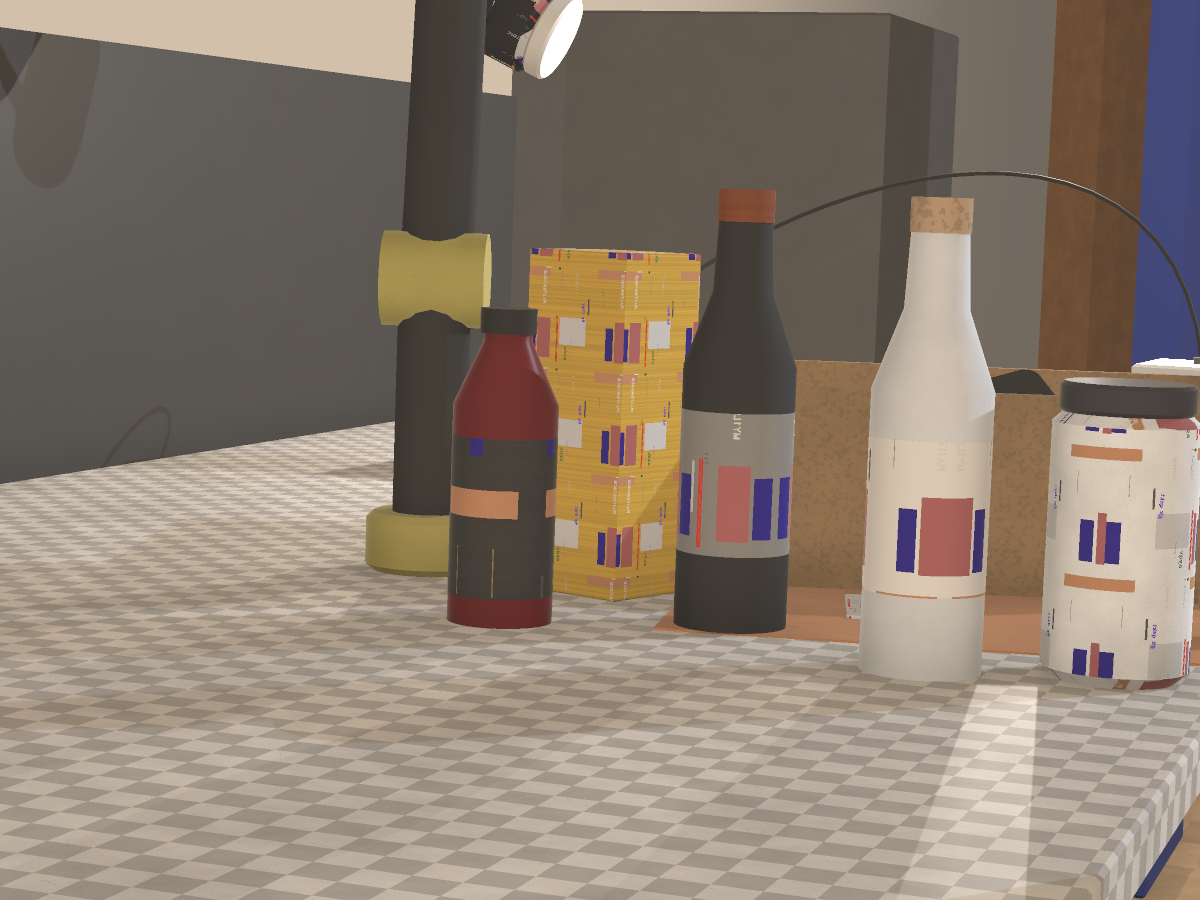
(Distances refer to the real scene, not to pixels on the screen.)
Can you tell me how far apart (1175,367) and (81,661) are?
0.944 meters

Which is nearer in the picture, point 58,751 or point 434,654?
point 58,751

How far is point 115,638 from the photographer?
125.5 cm

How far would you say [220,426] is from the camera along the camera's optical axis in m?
2.182

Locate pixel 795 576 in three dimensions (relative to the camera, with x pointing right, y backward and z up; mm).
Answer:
(115, -1499, -75)

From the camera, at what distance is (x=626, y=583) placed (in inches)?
56.39

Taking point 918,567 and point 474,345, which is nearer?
point 918,567

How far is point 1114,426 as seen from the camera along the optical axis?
1.201 meters

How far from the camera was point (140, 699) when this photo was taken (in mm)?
1108

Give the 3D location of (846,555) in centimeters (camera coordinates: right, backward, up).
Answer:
(14.5, -149.7, -6.2)

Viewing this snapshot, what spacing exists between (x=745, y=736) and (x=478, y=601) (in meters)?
0.280

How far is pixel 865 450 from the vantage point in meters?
1.490

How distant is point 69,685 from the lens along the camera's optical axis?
1.133 meters

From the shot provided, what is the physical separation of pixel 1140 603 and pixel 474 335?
1.542m

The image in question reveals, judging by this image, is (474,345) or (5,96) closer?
(5,96)

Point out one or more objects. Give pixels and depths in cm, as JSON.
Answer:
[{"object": "jar", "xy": [532, 33], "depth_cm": 188.1}, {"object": "bottle", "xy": [737, 437], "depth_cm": 131.7}]

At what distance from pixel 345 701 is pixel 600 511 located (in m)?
0.337

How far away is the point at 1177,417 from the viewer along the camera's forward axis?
1.207 m
